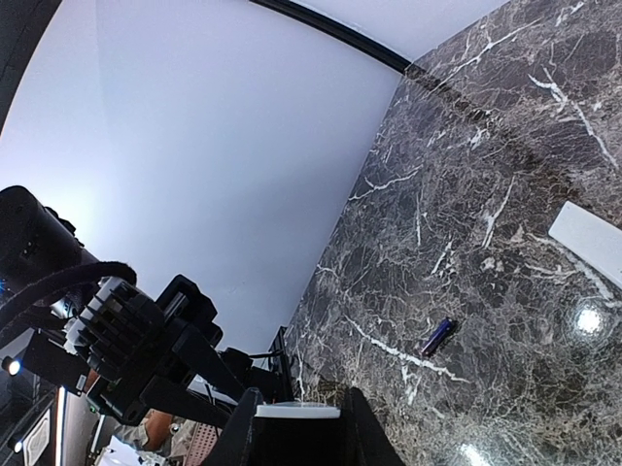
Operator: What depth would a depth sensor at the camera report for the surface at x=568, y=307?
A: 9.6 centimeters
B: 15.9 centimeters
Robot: B
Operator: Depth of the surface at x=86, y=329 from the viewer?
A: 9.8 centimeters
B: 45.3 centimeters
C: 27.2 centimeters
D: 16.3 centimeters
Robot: A
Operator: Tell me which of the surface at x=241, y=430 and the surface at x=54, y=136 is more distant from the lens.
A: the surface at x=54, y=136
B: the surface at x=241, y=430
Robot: A
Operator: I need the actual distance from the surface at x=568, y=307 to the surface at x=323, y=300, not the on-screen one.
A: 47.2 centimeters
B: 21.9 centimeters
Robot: A
